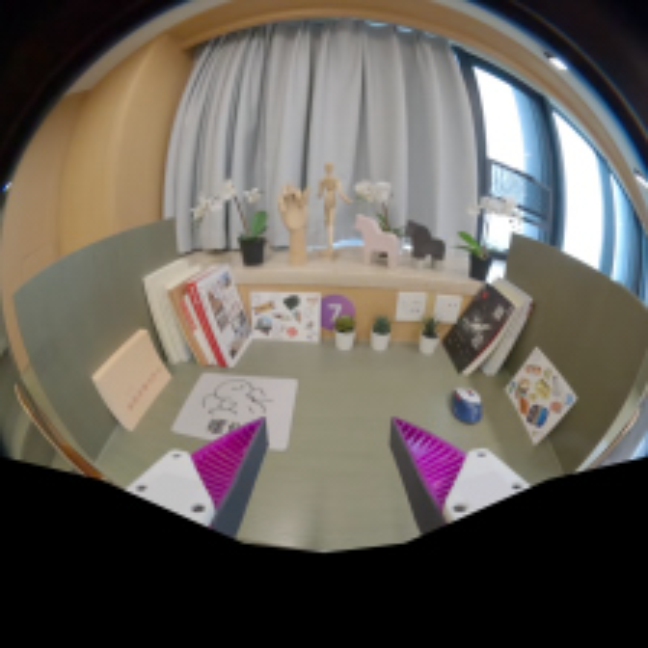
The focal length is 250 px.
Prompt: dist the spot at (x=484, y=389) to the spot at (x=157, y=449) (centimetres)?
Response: approx. 78.9 centimetres

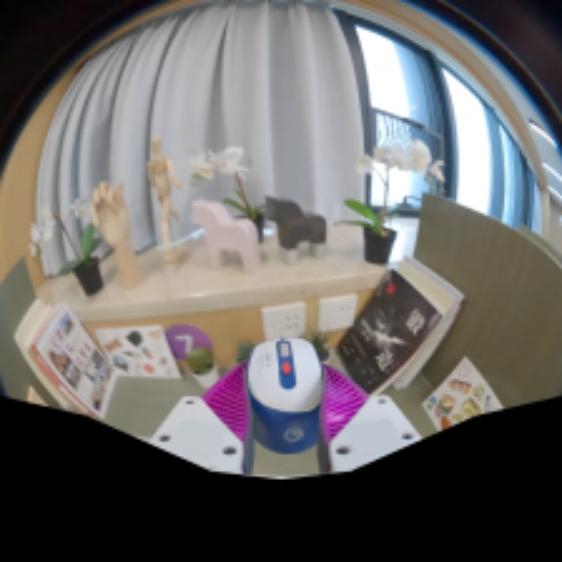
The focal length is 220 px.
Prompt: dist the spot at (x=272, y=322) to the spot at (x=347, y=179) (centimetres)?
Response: approx. 58.0 centimetres

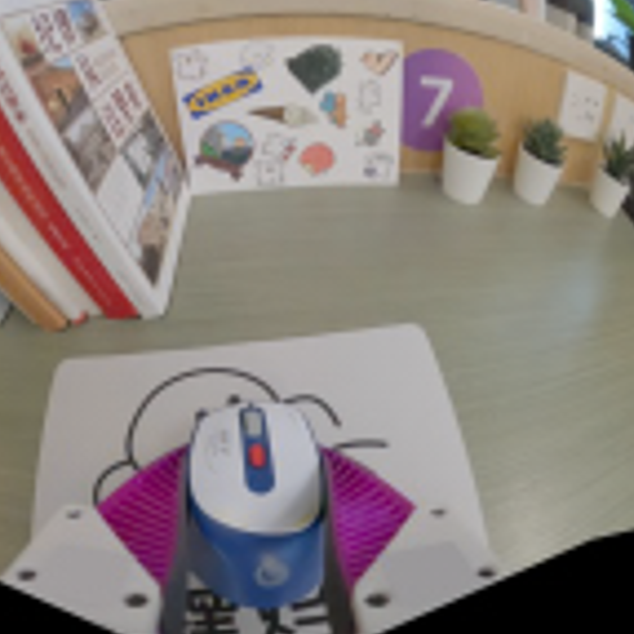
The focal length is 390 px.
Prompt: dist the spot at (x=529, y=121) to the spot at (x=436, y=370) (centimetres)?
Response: approx. 32.7 centimetres

